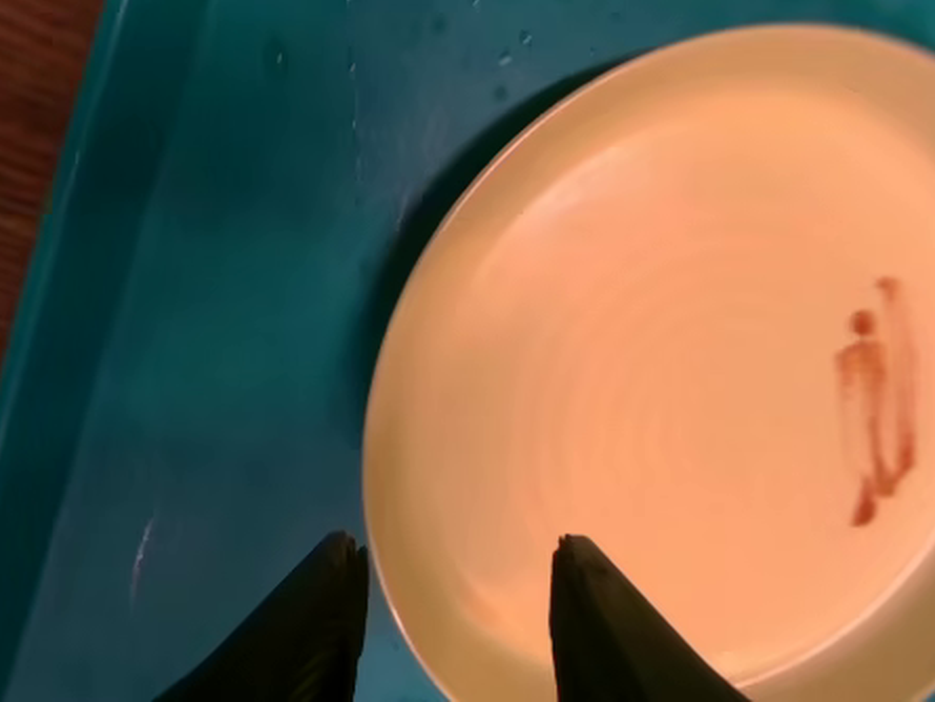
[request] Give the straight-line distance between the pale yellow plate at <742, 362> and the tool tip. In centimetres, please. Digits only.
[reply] 11.3
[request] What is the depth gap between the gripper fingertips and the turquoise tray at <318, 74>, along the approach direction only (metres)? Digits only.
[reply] 0.084
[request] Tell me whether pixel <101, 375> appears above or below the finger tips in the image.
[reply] above
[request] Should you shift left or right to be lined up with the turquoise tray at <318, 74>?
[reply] left
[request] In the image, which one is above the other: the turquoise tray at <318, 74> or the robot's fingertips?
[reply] the turquoise tray at <318, 74>
